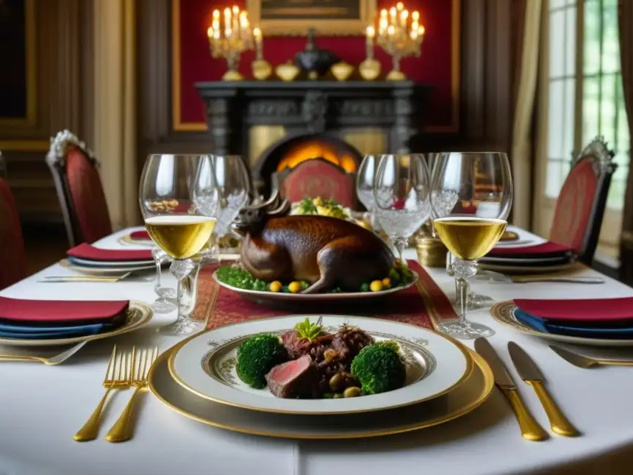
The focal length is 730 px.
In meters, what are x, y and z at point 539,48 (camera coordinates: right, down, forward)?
(1.40, -1.19, 4.57)

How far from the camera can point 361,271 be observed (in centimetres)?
105

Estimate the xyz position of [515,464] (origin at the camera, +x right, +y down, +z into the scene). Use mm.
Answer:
(143, 163, 523)

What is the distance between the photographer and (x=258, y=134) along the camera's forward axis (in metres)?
4.43

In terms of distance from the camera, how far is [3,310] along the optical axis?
91 cm

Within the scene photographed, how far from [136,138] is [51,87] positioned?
96 cm

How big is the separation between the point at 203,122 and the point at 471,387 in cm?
426

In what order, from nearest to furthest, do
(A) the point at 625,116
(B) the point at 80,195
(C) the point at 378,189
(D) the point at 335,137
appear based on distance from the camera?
(C) the point at 378,189
(B) the point at 80,195
(A) the point at 625,116
(D) the point at 335,137

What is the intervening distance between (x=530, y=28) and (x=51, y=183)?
3386mm

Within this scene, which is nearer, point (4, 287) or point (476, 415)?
point (476, 415)

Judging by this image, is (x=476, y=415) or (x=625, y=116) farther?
(x=625, y=116)

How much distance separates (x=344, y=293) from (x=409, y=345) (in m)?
0.28

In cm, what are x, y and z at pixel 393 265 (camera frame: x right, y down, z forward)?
(12, 4, 110)

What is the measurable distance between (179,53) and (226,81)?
673 mm

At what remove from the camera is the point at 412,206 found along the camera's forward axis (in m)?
1.14

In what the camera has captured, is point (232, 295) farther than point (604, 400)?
Yes

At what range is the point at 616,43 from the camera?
146 inches

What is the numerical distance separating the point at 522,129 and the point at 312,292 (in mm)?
3897

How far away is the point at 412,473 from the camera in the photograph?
0.51 m

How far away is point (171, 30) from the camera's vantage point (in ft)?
15.5

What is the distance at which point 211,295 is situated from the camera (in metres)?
1.18

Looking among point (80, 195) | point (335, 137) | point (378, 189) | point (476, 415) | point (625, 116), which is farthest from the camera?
point (335, 137)

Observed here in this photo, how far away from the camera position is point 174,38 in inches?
186
